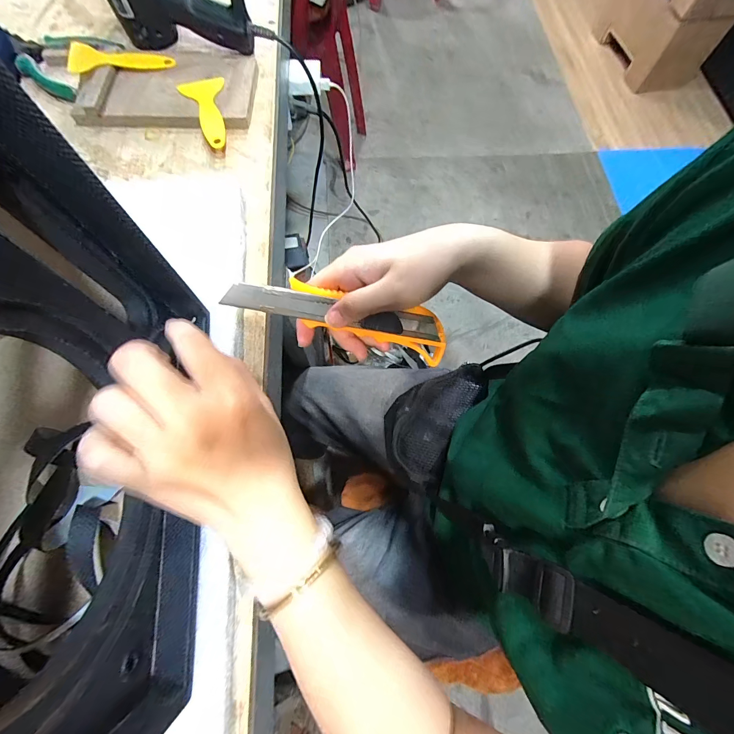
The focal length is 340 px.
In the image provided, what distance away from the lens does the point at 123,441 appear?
153mm

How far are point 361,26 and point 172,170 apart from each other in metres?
2.273

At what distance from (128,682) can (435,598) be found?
1.147ft

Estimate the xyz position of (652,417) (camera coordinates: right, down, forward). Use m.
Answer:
(0.127, 0.022, 0.150)

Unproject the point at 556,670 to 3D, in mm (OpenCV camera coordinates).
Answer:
(104, 166, 185)

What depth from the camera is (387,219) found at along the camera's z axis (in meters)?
1.482

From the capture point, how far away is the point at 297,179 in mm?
1449

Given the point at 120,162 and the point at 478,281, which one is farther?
the point at 120,162

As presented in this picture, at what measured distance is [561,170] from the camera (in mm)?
1605

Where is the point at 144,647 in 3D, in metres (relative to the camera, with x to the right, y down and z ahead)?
(-0.124, 0.156, 0.187)

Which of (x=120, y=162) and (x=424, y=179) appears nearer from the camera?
(x=120, y=162)

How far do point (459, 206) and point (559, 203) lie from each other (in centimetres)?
47.3

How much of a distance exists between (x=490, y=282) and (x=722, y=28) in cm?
262.8

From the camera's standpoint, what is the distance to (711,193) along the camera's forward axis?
0.167m

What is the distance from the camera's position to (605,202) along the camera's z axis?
1.534m

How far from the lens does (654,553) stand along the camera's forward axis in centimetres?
15.2

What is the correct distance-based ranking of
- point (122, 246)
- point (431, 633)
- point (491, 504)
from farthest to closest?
point (431, 633), point (491, 504), point (122, 246)

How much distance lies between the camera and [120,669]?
6.78 inches

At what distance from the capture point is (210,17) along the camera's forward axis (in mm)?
426

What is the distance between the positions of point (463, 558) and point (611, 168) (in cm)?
198.6

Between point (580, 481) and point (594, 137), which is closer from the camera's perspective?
point (580, 481)

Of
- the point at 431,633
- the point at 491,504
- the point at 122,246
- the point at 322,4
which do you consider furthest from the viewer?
the point at 322,4

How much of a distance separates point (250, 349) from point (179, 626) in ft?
0.667
